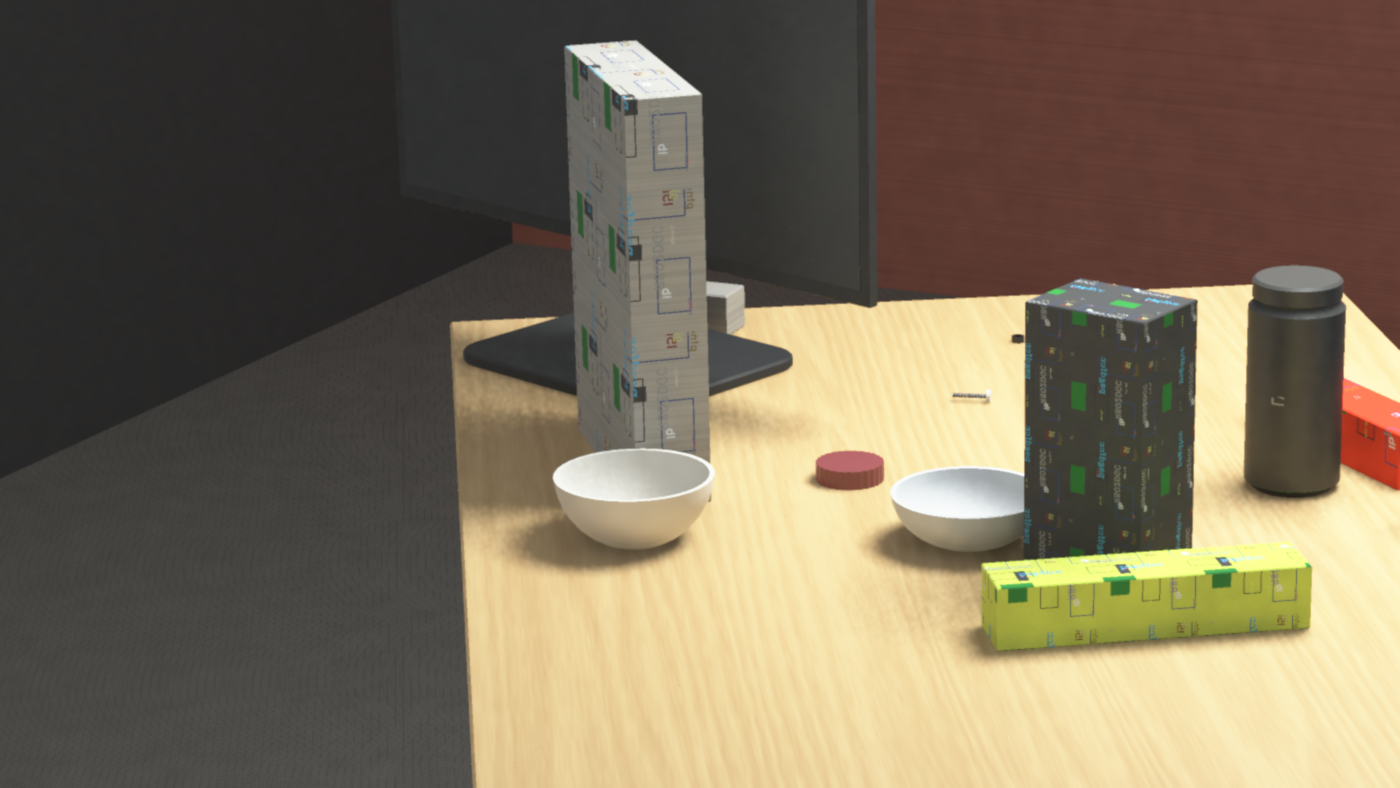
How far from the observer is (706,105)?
8.101ft

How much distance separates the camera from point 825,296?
7.970 ft

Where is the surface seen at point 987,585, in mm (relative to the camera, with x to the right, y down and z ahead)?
(174, 116, 2040)

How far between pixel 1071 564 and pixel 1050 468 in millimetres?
97

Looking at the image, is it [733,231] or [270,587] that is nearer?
[733,231]

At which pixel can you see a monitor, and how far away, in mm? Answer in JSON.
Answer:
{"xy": [756, 142], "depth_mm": 2442}

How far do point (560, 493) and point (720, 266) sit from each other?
35.7cm

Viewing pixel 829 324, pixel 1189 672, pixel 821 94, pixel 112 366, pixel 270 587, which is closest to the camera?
pixel 1189 672

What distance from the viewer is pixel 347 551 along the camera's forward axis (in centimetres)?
495.8

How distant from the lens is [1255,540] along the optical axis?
2.197 metres

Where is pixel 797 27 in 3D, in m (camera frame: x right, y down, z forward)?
(0.069, -0.259, 2.386)

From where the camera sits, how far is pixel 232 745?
4.288m

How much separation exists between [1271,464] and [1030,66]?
12.335ft

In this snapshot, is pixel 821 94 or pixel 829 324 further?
pixel 829 324

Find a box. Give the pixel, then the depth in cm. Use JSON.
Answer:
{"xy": [1108, 421], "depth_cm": 209.0}

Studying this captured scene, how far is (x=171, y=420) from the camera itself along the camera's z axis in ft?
18.289

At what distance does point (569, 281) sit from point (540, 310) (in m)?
0.196

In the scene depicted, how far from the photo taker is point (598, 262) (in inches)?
91.46

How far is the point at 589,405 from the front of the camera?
94.52 inches
